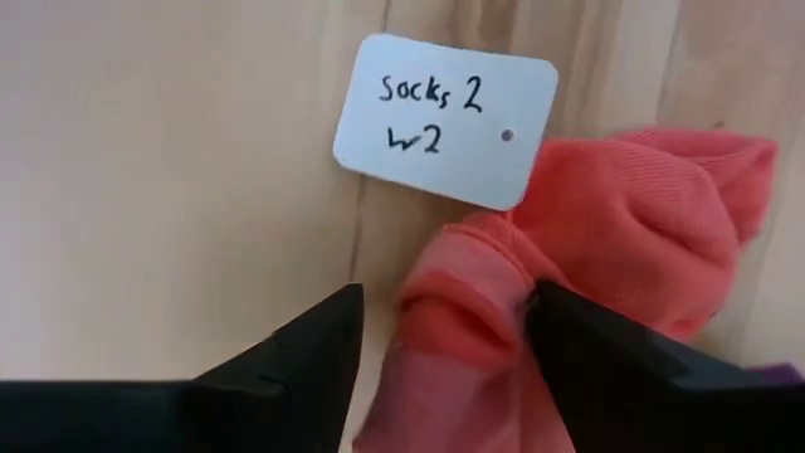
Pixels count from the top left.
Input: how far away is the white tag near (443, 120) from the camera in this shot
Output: Roughly 9.9 centimeters
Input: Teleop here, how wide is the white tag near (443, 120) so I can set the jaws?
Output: Roughly 4.9 centimeters
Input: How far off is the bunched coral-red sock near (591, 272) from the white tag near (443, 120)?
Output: Roughly 5.1 centimeters
